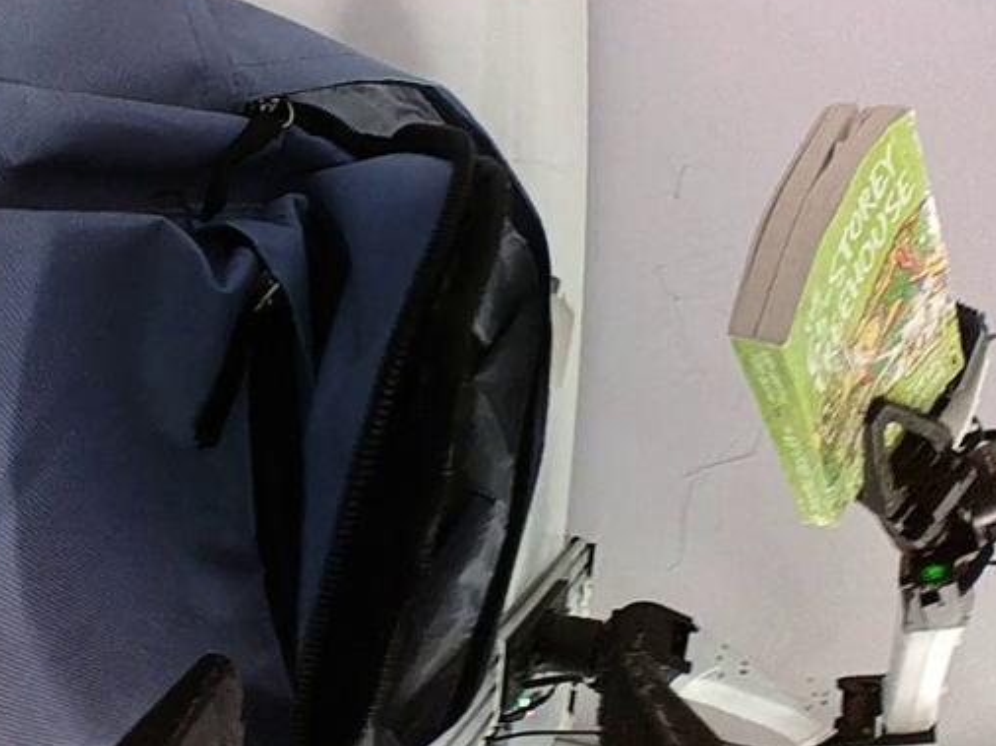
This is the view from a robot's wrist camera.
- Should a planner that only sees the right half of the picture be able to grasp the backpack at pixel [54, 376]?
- no
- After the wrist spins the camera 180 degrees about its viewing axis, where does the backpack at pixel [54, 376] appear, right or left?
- right
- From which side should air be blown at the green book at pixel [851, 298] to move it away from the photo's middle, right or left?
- left
